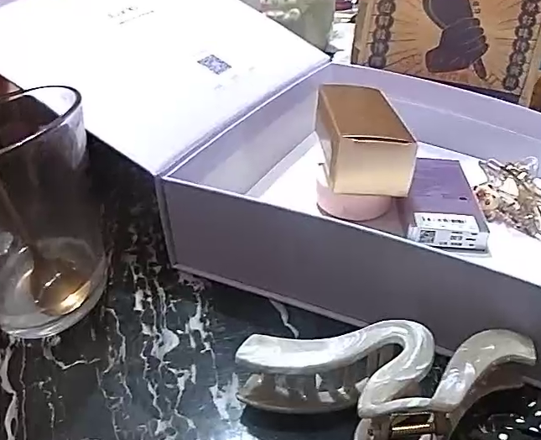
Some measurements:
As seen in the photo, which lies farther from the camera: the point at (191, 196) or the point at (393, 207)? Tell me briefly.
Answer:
Farther: the point at (393, 207)
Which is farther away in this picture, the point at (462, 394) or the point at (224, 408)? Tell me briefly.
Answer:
The farther one is the point at (224, 408).
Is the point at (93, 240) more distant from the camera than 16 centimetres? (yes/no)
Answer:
yes
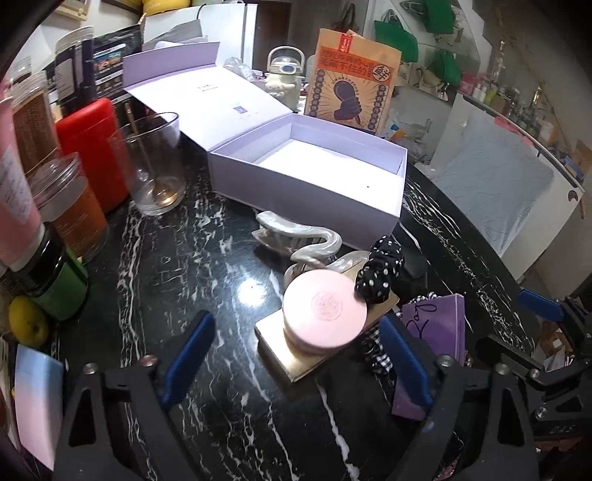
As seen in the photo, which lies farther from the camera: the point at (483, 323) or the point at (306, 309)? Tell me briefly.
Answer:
Farther: the point at (483, 323)
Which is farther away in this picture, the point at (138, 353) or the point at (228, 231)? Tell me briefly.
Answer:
The farther one is the point at (228, 231).
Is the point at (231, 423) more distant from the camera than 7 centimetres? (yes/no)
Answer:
yes
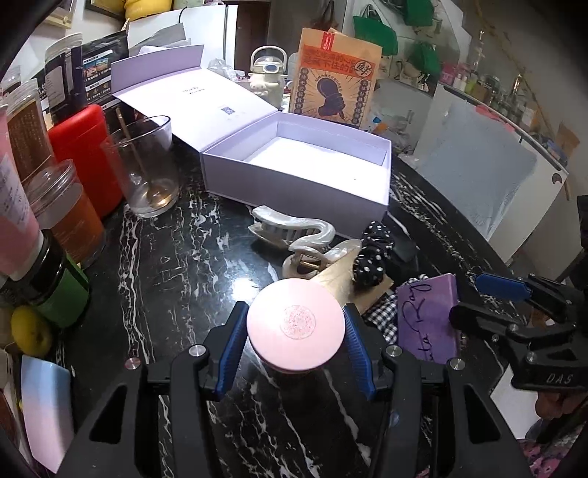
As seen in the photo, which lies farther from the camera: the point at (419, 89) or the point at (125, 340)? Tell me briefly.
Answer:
Farther: the point at (419, 89)
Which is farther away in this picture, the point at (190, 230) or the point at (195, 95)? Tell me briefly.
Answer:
The farther one is the point at (195, 95).
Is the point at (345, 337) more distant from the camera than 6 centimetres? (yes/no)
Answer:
yes
